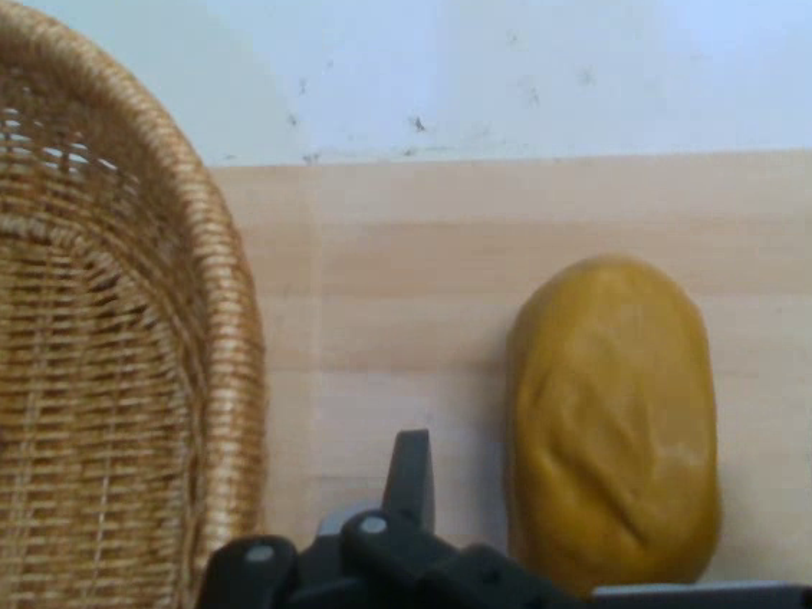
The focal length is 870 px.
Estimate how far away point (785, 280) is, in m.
0.267
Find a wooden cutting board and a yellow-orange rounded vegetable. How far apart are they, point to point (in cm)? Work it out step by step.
Wooden cutting board: pixel (403, 292), depth ≈ 27.9 cm
Yellow-orange rounded vegetable: pixel (614, 417), depth ≈ 20.0 cm
Offset across the image ≈ 6.2 cm
Depth offset = 27.9 - 20.0 = 7.9 cm
Distance = √(offset across the image² + depth offset²) = √(6.2² + 7.9²) = 10.0 cm
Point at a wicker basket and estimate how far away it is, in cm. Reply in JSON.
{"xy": [130, 434], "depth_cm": 25.8}
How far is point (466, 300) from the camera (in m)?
0.276
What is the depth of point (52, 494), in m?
0.256
